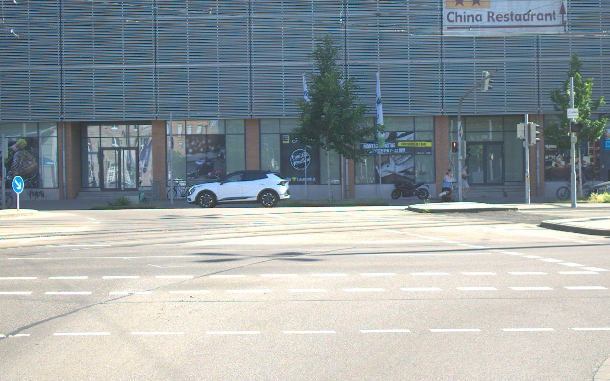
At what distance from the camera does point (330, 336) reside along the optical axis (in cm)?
1023

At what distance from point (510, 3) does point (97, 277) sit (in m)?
50.5

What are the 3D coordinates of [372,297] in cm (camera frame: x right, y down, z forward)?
(78, 123, 1286)

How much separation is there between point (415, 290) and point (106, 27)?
52.0 meters

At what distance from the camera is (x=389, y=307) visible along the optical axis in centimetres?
1197

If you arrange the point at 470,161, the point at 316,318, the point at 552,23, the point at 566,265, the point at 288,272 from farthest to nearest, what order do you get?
the point at 552,23, the point at 470,161, the point at 566,265, the point at 288,272, the point at 316,318

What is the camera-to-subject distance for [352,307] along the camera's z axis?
1200 cm

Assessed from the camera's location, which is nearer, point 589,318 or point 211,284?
point 589,318

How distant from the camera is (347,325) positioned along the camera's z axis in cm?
1098

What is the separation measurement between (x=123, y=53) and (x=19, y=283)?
50042 mm

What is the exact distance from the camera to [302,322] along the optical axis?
1096 centimetres

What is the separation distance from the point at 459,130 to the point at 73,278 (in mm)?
49786

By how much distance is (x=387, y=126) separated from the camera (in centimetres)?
5468

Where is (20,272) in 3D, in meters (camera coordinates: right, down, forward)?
(-3.96, 1.13, 15.46)

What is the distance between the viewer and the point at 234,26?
62576 mm

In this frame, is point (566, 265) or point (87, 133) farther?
point (87, 133)

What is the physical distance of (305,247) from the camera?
66.4ft

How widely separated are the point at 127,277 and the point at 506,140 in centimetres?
5210

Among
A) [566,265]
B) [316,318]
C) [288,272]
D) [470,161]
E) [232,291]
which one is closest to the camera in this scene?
[316,318]

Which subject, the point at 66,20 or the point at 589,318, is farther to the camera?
the point at 66,20

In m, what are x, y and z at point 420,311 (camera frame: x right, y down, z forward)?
(1.21, 1.27, 11.69)

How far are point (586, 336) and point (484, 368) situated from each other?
210 cm

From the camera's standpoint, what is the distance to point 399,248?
20.1 meters
